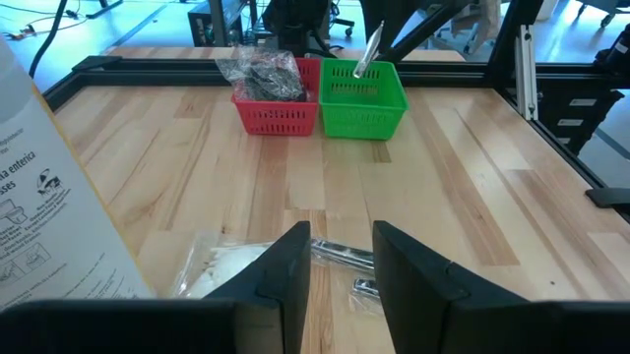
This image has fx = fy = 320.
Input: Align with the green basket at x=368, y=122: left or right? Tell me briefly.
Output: That's right.
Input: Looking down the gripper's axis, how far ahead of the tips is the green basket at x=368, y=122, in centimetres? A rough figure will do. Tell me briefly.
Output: 32 cm ahead.
